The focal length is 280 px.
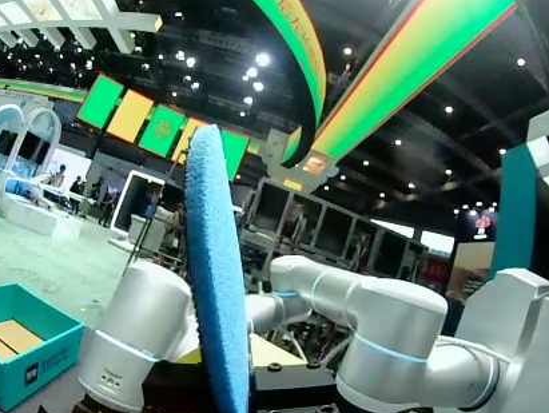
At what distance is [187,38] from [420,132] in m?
5.562

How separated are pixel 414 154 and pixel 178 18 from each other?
6248 mm

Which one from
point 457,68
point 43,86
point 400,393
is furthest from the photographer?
point 43,86

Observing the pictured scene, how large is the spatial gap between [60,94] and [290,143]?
256.85 inches

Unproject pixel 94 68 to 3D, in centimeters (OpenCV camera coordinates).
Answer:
(-477.8, -393.0, 592.1)

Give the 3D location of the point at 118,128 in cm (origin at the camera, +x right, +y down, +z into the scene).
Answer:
(-381.1, -201.4, 607.9)

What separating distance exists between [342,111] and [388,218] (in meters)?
3.386

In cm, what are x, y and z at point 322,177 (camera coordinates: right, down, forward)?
(127.5, -78.8, 742.7)

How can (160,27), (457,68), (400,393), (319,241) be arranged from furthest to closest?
(160,27), (457,68), (319,241), (400,393)

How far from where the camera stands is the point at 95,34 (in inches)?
193.07

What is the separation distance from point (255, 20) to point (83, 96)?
201.01 inches

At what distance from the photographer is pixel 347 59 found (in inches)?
193.08

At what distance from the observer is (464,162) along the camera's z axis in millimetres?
5962

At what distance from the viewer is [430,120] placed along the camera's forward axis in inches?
212.22

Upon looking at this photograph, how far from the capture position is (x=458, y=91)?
14.341 feet

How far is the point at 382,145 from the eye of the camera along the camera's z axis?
21.693ft

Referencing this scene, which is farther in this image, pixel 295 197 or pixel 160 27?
pixel 160 27

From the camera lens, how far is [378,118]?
205.54 inches

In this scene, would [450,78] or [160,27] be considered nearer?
[450,78]

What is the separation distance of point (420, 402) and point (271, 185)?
2.229 m

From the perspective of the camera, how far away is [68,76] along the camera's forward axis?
19.627 feet

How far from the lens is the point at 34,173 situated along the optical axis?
4.224 meters
